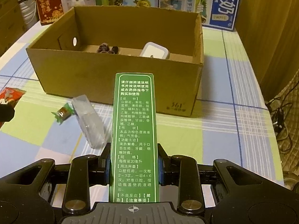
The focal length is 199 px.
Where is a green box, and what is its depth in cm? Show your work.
Pixel: (133, 128)
Endpoints: (111, 137), (156, 137)
Apparent size = 156 - 111 = 45 px
Real size ≈ 2.7 cm
Depth = focal length × real size / apparent size = 199 × 2.7 / 45 = 11.9 cm
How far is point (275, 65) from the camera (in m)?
0.780
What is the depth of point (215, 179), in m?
0.081
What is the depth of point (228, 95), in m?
0.420
